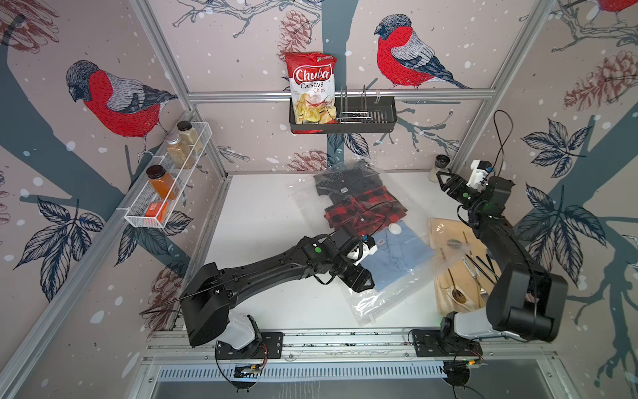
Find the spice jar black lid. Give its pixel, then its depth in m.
(183, 125), 0.817 m
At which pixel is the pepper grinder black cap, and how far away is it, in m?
(441, 161), 1.116 m
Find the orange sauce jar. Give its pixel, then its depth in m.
(160, 180), 0.673 m
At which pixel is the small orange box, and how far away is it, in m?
(154, 210), 0.680 m
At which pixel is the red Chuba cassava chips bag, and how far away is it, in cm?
(311, 76), 83.2 cm
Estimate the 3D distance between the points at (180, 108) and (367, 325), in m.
1.05
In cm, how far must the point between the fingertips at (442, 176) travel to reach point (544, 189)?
29.6
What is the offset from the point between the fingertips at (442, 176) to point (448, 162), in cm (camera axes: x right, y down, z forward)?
15.4, -8.0, 26.9
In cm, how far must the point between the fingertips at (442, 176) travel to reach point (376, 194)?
32.1
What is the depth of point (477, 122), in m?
1.04
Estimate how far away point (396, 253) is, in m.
0.93
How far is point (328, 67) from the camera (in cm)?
80.9
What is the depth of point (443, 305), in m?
0.81
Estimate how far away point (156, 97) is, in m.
0.82
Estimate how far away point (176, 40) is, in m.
0.82
